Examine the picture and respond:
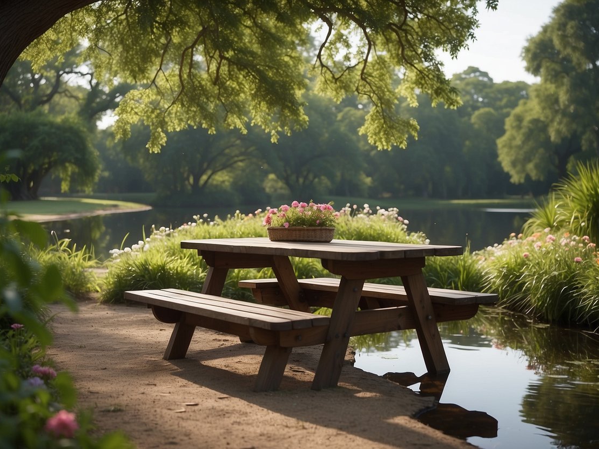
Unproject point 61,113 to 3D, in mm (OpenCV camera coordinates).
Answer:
(-22722, -10586, 62806)

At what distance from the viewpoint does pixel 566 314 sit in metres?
7.83

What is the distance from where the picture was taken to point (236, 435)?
3448mm

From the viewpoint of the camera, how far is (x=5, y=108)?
47.4 m

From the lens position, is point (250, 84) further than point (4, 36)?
Yes

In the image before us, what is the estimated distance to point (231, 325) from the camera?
4799mm

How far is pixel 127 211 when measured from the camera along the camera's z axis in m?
41.2

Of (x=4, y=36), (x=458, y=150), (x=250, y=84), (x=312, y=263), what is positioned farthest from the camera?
(x=458, y=150)

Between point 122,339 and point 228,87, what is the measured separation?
23.3ft

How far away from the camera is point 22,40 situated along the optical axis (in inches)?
253

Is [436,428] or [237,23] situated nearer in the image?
[436,428]

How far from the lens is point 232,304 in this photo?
4.83 meters

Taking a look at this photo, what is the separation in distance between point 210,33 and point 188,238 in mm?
3492

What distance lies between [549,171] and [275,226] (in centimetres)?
5080

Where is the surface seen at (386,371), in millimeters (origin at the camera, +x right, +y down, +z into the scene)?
(724, 1222, 5516)

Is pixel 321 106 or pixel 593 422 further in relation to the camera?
pixel 321 106

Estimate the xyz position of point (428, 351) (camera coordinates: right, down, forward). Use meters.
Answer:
(1.02, 1.01, 5.25)

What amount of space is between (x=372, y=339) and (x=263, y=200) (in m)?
53.2

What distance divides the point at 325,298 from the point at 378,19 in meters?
5.35

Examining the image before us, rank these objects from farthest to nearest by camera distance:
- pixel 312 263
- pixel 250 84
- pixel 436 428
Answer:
pixel 250 84 > pixel 312 263 > pixel 436 428

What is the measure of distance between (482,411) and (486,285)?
517 cm

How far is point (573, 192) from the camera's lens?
10.1 metres

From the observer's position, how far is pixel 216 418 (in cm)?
375
